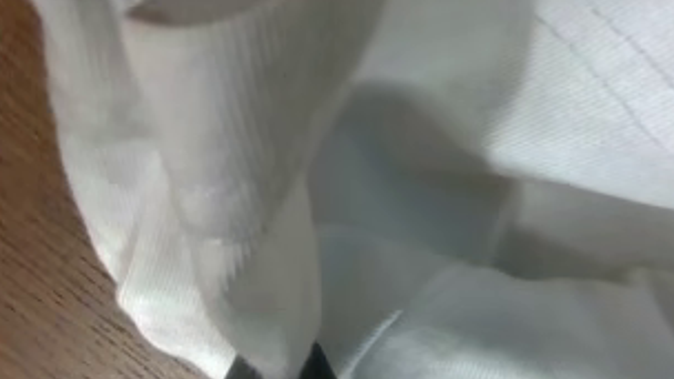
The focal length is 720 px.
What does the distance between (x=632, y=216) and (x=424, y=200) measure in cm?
3.4

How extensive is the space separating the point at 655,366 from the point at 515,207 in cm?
3.8

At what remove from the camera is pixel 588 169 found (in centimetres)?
11.5

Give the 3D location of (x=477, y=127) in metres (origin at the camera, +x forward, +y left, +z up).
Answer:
(0.111, -0.021, 0.010)

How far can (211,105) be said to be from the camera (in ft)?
0.332

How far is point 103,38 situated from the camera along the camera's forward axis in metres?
0.099

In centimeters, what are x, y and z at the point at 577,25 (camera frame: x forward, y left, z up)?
(10.4, -3.4, 2.4)

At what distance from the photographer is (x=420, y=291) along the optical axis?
4.88 inches

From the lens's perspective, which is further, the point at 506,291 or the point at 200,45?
the point at 506,291

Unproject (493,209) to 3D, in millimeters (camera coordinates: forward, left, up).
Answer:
(120, -25, -3)

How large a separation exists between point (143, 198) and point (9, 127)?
0.023 metres

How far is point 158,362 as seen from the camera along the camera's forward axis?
0.440 ft

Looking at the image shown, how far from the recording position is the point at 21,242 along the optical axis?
118 mm

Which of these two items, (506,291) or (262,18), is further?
(506,291)

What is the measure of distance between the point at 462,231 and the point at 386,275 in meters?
0.014

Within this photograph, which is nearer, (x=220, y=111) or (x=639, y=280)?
(x=220, y=111)

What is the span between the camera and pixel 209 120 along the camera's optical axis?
0.102m

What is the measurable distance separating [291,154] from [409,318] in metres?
0.037

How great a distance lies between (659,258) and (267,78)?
72mm

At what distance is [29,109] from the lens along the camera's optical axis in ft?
0.347

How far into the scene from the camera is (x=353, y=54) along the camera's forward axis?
4.12 inches
